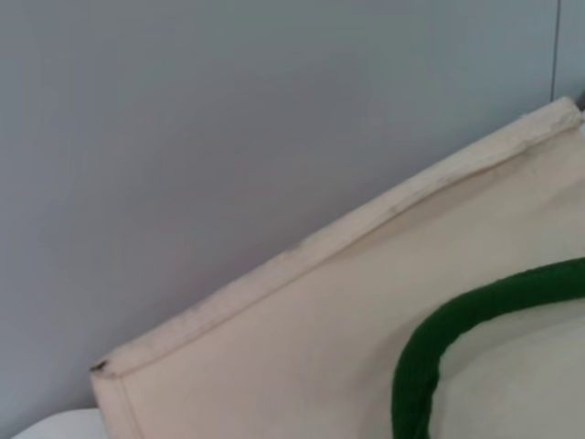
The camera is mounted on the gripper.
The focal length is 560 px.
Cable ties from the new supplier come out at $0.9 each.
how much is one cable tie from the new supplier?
Each cable tie costs $0.9.

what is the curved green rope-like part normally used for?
Carrying or lifting by hand

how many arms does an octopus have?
Eight arms

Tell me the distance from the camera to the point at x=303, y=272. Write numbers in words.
Twenty-three centimetres

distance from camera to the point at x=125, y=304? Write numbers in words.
Twenty-nine centimetres

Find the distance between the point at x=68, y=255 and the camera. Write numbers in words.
Twenty-six centimetres

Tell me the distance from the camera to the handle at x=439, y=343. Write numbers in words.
Twenty-two centimetres

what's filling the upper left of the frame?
Plain grey wall or panel

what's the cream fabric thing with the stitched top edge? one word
Bag

